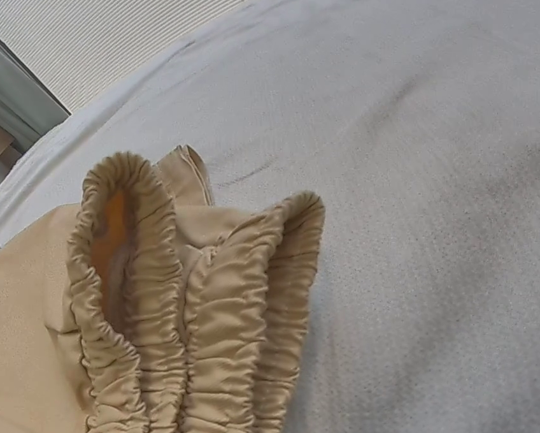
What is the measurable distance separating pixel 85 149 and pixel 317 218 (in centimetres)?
50.1

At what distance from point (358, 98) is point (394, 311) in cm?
13.8

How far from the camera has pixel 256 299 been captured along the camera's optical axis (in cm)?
7.7

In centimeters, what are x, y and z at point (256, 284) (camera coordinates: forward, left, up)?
(7.8, 0.3, -1.6)

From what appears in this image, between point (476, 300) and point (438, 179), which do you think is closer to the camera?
point (476, 300)

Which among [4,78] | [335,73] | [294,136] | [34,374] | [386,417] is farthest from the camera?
[4,78]

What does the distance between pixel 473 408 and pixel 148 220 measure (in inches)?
3.89

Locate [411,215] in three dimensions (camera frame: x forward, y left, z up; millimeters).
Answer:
(119, -50, 2)

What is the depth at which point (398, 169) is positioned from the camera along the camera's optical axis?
139 millimetres

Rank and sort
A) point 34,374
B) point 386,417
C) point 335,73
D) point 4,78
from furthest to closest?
point 4,78, point 335,73, point 34,374, point 386,417

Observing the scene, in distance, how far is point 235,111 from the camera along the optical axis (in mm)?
270

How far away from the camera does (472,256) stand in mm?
98

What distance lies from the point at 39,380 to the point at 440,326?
0.155 meters

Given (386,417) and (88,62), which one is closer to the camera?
(386,417)

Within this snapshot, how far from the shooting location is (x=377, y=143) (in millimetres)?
158

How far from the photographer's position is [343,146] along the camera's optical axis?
0.167 metres

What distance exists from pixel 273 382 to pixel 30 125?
4.744ft

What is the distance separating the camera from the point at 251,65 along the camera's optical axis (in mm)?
349

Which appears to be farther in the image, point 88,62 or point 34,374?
point 88,62

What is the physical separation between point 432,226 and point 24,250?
0.214m

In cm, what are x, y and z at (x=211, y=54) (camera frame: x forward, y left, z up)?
(49.7, 7.6, 24.7)

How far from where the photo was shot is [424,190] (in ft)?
0.411

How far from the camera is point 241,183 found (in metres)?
0.185
